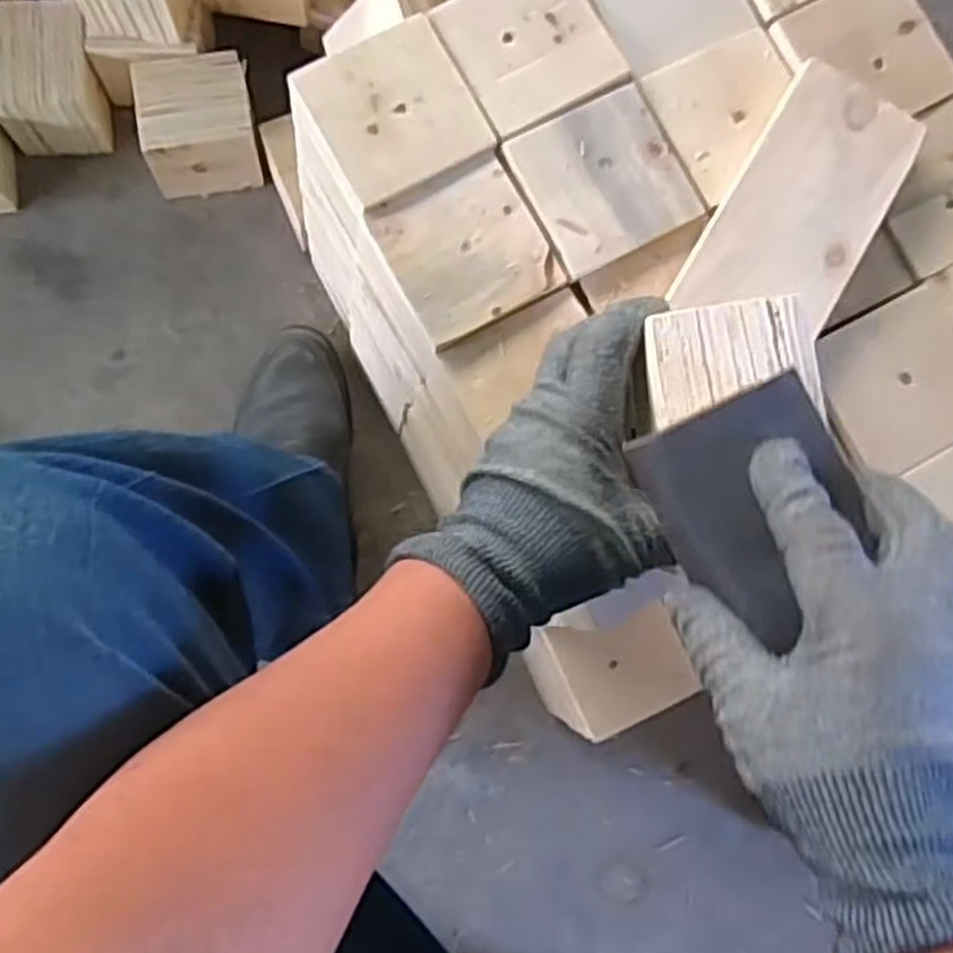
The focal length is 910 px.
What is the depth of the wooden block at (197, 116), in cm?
79.4
